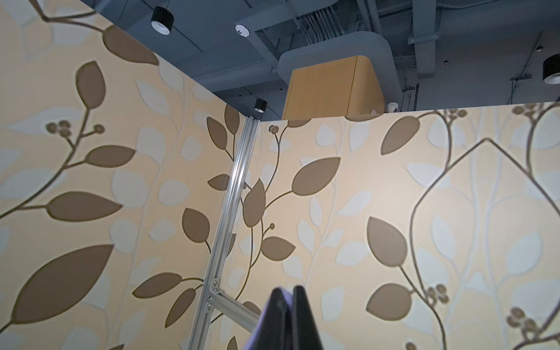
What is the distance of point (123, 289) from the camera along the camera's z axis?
20.18 inches

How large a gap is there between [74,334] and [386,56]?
2326 mm

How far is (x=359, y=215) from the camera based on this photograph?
49.8 centimetres

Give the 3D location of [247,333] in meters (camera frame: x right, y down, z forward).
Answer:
(-0.084, 0.386, 0.588)

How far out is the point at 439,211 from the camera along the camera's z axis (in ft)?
1.355

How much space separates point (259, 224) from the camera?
65.6 cm

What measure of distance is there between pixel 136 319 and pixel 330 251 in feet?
1.578

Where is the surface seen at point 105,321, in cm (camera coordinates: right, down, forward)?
(-36.9, 29.0, 49.1)

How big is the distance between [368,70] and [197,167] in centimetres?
187.1

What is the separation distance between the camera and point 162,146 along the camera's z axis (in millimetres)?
553

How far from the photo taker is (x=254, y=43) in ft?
8.223

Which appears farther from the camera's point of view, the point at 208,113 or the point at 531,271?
the point at 208,113

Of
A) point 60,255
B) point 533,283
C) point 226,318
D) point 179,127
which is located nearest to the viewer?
point 533,283

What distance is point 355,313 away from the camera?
45.5 cm

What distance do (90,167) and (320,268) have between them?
0.518 meters

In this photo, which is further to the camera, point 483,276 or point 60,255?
point 60,255

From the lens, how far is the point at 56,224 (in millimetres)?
418

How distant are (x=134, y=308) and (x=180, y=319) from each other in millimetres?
143

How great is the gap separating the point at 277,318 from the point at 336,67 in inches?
87.97

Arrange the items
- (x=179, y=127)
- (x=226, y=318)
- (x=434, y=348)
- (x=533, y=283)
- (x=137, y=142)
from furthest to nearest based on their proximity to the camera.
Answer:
1. (x=226, y=318)
2. (x=179, y=127)
3. (x=137, y=142)
4. (x=434, y=348)
5. (x=533, y=283)

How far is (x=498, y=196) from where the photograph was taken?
37.0 centimetres

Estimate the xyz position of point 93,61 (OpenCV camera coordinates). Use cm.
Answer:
(-35.5, -20.2, 43.6)

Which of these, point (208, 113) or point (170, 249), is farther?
point (208, 113)
